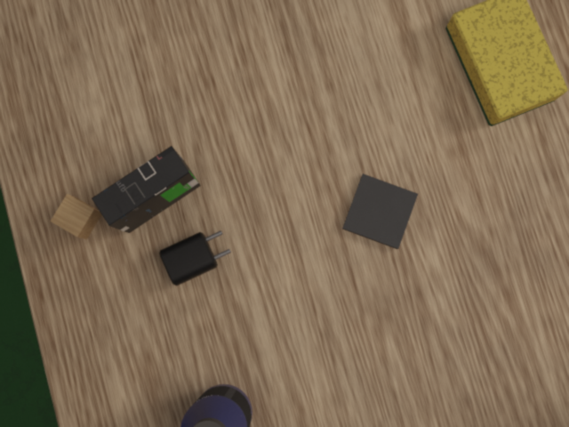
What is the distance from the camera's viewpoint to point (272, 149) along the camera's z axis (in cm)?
67.7

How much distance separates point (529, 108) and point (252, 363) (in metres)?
0.353

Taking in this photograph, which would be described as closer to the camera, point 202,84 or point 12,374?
point 202,84

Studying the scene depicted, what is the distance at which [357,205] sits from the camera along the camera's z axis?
661 mm

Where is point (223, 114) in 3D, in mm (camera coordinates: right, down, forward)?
(-60, -97, 682)

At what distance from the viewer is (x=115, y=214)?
0.596 meters

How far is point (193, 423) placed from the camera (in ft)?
1.795

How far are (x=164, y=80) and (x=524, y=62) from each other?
34.4 centimetres

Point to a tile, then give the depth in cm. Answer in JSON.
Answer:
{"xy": [380, 211], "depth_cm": 66.0}

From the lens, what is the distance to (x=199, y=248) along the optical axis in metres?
0.642

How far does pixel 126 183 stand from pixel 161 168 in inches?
1.27

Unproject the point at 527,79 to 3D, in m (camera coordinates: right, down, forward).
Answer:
(0.225, -0.124, 0.647)

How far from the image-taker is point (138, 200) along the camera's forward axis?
23.53 inches

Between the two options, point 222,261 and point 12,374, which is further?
point 12,374

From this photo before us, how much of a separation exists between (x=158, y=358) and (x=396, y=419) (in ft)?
0.750

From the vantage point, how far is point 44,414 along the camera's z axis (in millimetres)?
1460

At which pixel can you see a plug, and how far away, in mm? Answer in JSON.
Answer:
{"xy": [190, 257], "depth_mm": 642}

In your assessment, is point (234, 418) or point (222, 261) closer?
point (234, 418)

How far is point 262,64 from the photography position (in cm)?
68.7
